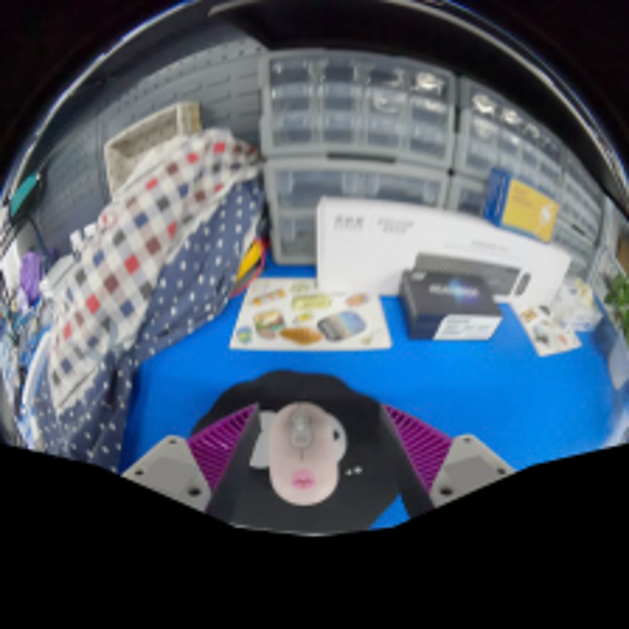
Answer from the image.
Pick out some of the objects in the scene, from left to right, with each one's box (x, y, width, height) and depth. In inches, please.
- black mouse pad: [194, 371, 238, 163]; 7.7 in
- sticker sheet: [230, 278, 163, 73]; 14.1 in
- clear plastic drawer cabinet: [264, 157, 182, 107]; 13.4 in
- pink computer mouse: [270, 402, 70, 103]; 7.2 in
- black box: [399, 270, 104, 70]; 11.5 in
- clear plastic drawer cabinet: [446, 174, 40, 42]; 12.1 in

